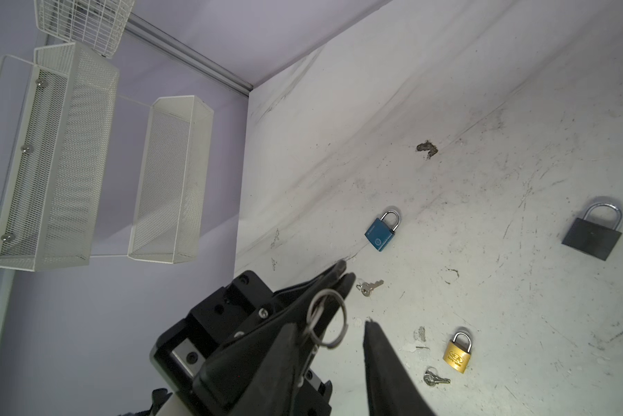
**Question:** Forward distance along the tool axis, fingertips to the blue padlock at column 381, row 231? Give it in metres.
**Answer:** 0.242 metres

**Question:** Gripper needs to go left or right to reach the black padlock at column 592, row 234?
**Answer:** Right

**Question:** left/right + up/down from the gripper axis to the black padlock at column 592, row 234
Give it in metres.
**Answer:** 0.258 metres right, 0.041 metres down

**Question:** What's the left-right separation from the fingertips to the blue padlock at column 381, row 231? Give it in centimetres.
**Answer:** 8.7 centimetres right

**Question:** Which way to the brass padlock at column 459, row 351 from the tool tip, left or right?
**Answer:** Right

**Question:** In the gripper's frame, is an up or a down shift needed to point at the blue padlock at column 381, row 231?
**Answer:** Down

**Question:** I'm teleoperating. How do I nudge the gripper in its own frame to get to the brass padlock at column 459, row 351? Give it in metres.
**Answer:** 0.161 metres right, 0.191 metres down, 0.112 metres forward

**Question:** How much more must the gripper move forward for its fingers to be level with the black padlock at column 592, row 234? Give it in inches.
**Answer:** 4.8 inches

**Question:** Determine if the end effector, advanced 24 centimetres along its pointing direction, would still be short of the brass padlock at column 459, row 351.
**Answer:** No

